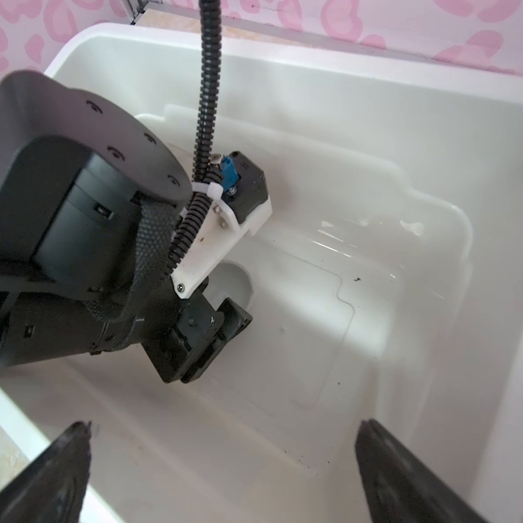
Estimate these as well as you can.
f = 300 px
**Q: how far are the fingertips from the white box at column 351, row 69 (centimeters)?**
The white box at column 351, row 69 is 17.0cm away.

